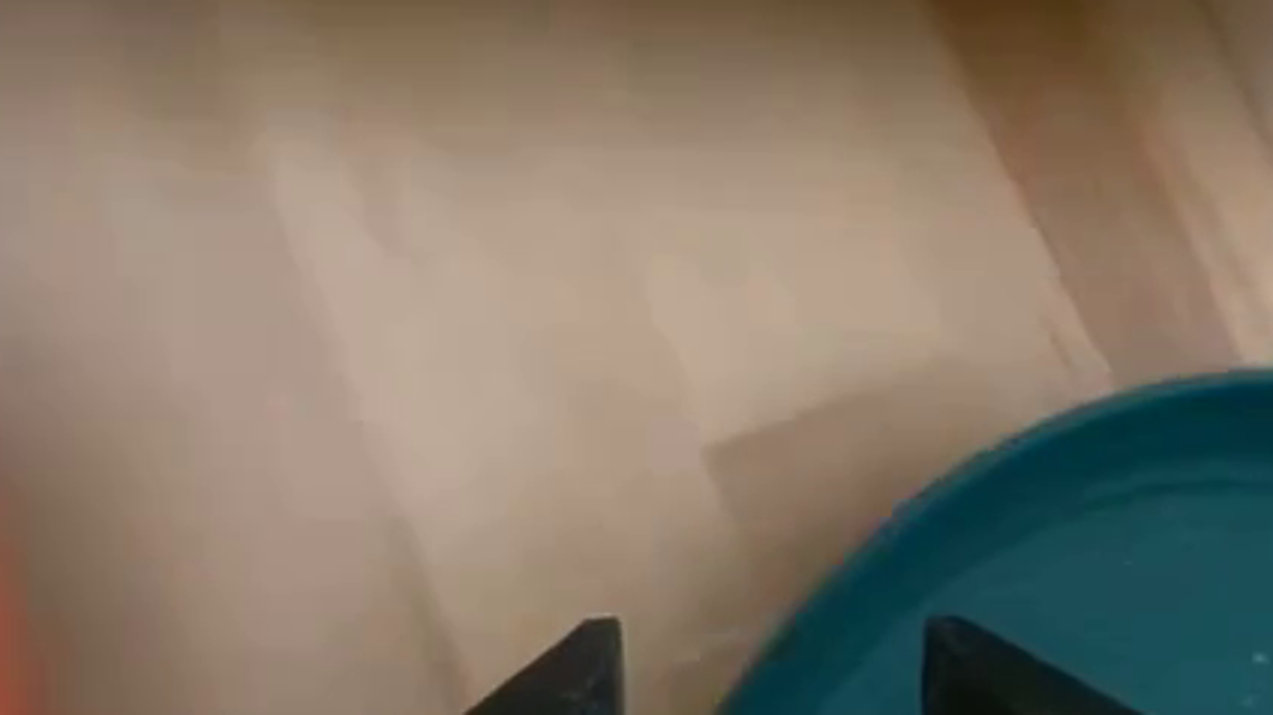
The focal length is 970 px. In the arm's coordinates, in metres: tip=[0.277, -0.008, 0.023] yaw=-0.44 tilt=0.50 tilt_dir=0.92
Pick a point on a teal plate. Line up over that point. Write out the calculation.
Teal plate: at (1181, 689)
Where the gripper would land: (757, 644)
Error right in the picture ≈ 0.066 m
Error up in the picture ≈ -0.008 m
Picture right, in the arm's axes = (cos(yaw), sin(yaw)) = (cos(-0.44), sin(-0.44)) = (0.905, -0.426)
Picture up, in the arm's axes = (-sin(yaw), cos(yaw)) = (0.426, 0.905)
Move = error right × picture right + error up × picture up = 0.066 × (0.905, -0.426) + (-0.008) × (0.426, 0.905) = (0.056, -0.035) m
New position = tip + move = (0.277, -0.008) + (0.056, -0.035) = (0.333, -0.043) m
Length of the move = √(0.056² + (-0.035)²) = 0.066 m
Lined up to begin with (within 0.02 m)? 0.066 ≥ 0.02, so no
